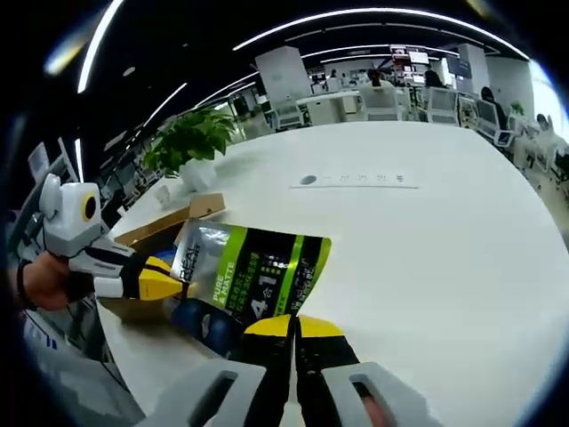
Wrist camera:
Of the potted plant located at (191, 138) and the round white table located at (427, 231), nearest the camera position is the round white table.
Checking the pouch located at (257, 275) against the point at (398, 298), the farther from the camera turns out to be the point at (398, 298).
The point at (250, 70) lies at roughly 157 in from the camera.
